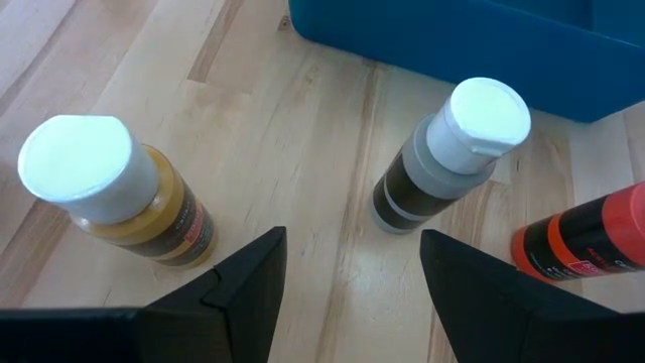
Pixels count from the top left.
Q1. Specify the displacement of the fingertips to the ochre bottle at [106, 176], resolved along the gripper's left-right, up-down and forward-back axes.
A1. 7 cm to the left, 3 cm up, 2 cm back

